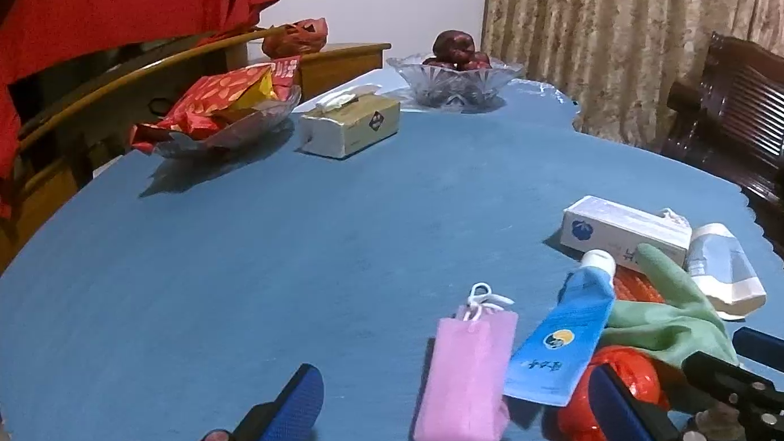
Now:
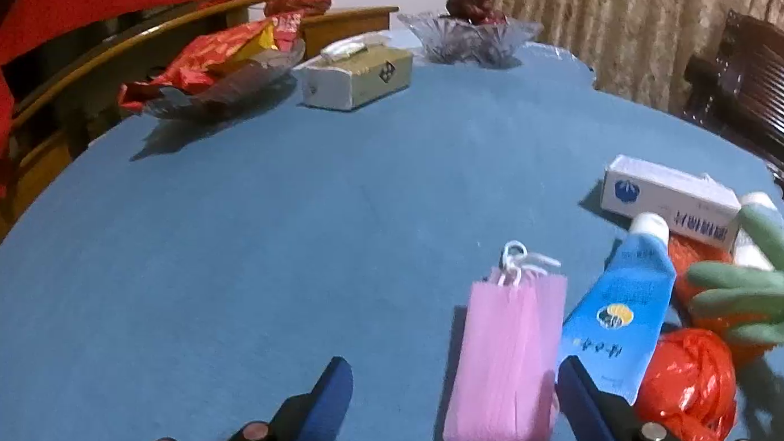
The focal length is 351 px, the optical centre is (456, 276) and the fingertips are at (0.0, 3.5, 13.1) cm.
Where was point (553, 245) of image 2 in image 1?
[514, 279]
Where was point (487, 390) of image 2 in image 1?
[448, 403]
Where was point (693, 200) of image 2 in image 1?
[640, 238]
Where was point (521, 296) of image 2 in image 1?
[478, 329]
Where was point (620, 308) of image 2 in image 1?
[564, 332]
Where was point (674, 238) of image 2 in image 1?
[621, 270]
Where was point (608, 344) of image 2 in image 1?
[550, 361]
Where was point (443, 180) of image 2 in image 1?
[422, 226]
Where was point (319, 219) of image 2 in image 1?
[314, 261]
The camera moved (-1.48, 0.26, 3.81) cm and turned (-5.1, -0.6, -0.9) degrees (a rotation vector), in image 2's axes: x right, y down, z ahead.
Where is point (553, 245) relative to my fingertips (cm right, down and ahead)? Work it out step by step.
In image 1: (514, 279)
Lens distortion: small
Corrected for the turn = (514, 279) rotated by (5.1, 0.6, 0.9) degrees = (518, 249)
Parallax in x = 518 − 553 = -35 px
Pixels from centre = 518 − 456 = 62 px
Depth = (focal length × move right − pixels from centre × move ahead) / parallax = (351 × (-1.48) − 62 × 3.81) / (-35) = (-519.48 − 236.22) / (-35) = -755.7 / (-35) = 21.6 cm
Right of the camera ≈ 6.2 cm
Down from the camera ≈ -2.0 cm
From the fingertips = (right, down, depth) − fingertips = (6.2, -2.0, 21.6) − (0.0, 3.5, 13.1) = (6.2, -5.5, 8.5) cm
Would closing now pinch that exact spot? no
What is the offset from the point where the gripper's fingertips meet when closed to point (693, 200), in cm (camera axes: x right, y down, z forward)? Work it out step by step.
In image 1: (640, 238)
Lens distortion: too large to triangulate
Depth by eye ≈ 18.5 cm
Right of the camera ≈ 15.4 cm
Down from the camera ≈ -4.9 cm
From the fingertips = (right, down, depth) − fingertips = (15.4, -4.9, 18.5) − (0.0, 3.5, 13.1) = (15.4, -8.4, 5.4) cm
Would closing now pinch that exact spot? no
